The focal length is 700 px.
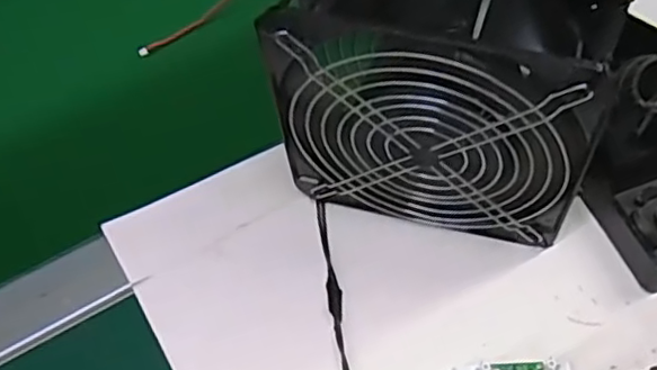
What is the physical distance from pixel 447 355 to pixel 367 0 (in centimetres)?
18.5

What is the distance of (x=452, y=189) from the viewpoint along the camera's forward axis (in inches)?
13.84

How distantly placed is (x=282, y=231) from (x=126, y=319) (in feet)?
0.316

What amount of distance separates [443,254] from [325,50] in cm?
15.3

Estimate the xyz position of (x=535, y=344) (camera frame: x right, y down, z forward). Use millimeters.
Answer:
(109, 84, 352)

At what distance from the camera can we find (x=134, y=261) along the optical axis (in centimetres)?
40.1

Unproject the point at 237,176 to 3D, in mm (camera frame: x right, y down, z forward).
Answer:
(-53, -5, 419)

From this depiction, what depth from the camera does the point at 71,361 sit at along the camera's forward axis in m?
0.382

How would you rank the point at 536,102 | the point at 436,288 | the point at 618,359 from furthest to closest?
the point at 436,288 > the point at 618,359 > the point at 536,102

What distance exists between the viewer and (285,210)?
16.15 inches

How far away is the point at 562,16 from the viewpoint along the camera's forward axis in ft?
0.989

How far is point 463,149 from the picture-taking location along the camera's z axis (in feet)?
1.060

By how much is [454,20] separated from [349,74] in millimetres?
52

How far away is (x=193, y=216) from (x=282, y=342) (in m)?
0.095

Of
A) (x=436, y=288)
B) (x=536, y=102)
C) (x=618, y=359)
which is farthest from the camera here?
(x=436, y=288)

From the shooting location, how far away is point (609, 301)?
36.0 centimetres

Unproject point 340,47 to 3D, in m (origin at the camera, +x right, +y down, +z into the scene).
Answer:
(0.006, -0.057, 0.294)

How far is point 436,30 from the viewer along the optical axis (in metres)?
0.277

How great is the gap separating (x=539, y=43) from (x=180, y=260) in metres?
0.228

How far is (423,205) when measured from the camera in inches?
14.55

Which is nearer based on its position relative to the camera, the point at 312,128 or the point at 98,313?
the point at 312,128

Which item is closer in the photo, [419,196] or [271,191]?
[419,196]

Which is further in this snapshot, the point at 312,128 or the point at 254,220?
the point at 254,220
